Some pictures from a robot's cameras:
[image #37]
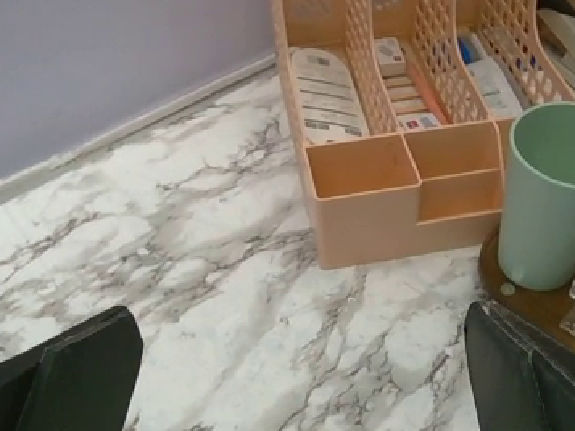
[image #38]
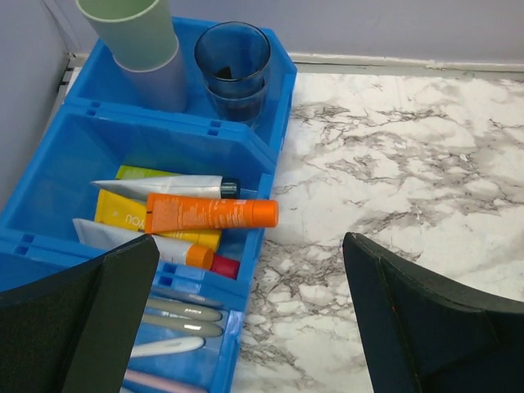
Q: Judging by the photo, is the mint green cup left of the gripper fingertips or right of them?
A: left
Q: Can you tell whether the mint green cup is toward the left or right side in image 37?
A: right
